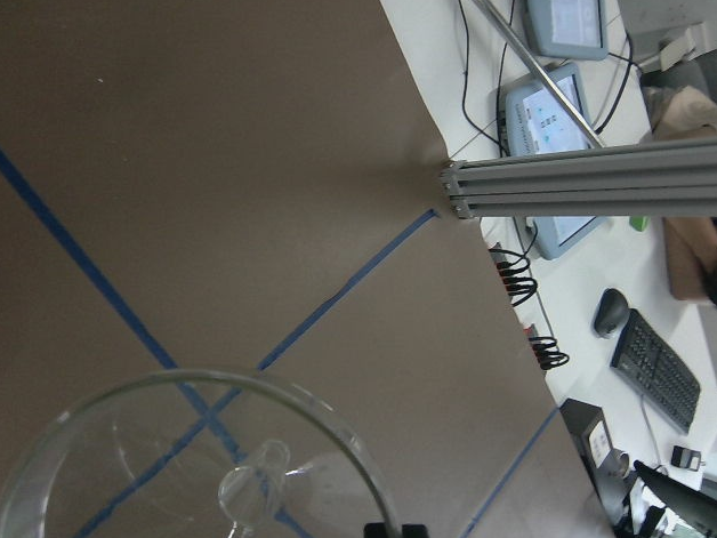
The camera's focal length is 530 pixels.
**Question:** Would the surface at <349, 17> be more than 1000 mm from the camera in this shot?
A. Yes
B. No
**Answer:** B

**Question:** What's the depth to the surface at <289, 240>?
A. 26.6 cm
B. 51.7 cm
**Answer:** B

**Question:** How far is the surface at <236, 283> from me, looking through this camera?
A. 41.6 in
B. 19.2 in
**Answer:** B

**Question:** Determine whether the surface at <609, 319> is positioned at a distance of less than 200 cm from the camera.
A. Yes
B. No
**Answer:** A

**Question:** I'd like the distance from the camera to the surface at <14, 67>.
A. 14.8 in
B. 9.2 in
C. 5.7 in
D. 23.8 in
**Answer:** A

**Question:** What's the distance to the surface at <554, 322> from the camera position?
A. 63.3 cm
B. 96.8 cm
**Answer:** B

